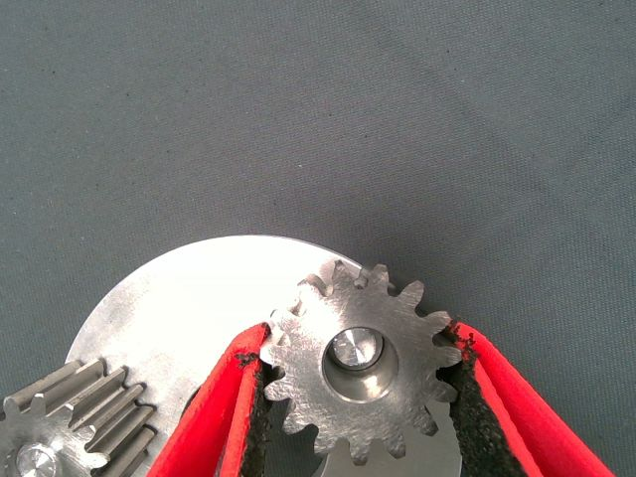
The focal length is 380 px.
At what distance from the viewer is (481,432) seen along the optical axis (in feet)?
0.223

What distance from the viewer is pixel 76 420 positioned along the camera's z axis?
108 mm

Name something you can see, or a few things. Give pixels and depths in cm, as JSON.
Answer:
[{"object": "plate", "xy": [189, 297], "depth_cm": 12.8}, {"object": "smaller gear", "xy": [360, 364], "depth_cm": 8.5}]

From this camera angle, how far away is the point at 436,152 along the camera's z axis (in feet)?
0.419

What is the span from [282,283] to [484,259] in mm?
69

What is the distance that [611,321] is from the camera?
5.02 inches

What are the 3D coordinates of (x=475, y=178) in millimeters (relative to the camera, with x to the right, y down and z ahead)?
(51, -18, 127)

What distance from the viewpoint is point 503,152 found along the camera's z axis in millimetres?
126

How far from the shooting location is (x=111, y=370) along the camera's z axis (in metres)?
0.130

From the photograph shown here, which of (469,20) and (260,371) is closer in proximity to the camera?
(260,371)

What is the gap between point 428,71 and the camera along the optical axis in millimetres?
126

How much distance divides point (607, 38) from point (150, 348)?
182 mm

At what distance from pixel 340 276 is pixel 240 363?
0.085 feet

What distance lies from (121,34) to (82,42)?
0.014 meters

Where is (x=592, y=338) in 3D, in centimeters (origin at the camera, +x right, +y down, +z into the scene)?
(9.1, 3.6, 12.8)

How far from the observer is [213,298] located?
0.128 metres

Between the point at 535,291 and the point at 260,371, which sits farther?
the point at 535,291
